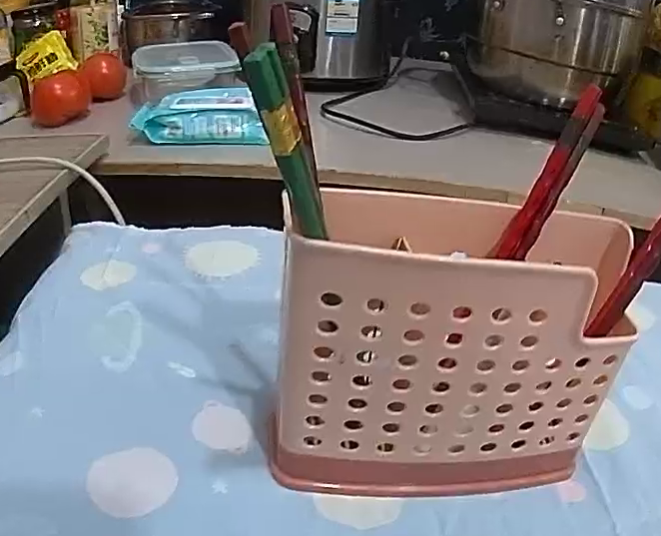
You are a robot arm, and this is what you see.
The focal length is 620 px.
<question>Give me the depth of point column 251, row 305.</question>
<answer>Approx. 46 cm.</answer>
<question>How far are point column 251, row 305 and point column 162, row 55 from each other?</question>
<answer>Approx. 57 cm.</answer>
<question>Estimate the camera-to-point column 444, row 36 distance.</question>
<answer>Approx. 117 cm.</answer>
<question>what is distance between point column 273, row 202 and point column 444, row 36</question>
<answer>Approx. 67 cm.</answer>
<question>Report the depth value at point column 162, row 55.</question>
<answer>Approx. 86 cm.</answer>
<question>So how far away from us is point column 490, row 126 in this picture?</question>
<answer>Approx. 86 cm.</answer>
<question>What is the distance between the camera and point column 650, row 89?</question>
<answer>Approx. 92 cm.</answer>
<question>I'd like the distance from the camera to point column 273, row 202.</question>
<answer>Approx. 72 cm.</answer>
